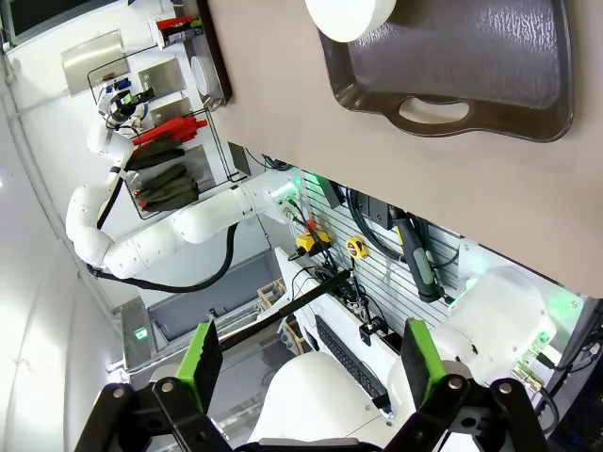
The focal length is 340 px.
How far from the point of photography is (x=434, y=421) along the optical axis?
0.247 ft

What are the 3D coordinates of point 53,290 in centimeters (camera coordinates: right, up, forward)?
(-235.9, -54.7, 259.5)

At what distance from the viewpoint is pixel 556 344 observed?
0.396 metres

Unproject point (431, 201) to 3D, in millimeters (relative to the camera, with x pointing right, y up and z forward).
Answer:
(146, 35, 369)

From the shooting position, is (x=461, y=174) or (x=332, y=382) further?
(x=332, y=382)

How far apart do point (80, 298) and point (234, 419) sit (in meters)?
2.046

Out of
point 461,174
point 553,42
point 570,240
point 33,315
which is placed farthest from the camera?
point 33,315

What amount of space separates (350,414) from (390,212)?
420 millimetres

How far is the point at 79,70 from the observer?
257.5cm

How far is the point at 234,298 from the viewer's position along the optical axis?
15.315 feet

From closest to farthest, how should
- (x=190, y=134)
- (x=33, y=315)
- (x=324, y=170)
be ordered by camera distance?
1. (x=324, y=170)
2. (x=33, y=315)
3. (x=190, y=134)

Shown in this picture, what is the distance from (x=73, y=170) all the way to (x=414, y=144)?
12.354 feet

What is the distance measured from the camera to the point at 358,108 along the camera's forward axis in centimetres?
37.3

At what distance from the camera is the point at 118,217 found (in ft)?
11.899

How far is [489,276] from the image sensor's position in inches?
19.15

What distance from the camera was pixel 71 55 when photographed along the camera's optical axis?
8.004 ft

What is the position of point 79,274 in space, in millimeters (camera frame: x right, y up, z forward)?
(-2519, -472, 3274)

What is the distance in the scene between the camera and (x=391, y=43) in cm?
30.3

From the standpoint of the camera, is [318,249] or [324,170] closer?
[324,170]

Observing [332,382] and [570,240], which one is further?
[332,382]

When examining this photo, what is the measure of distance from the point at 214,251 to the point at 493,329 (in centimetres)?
410.9

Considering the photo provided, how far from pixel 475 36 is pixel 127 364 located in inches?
155.49

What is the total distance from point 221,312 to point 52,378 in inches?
108.33
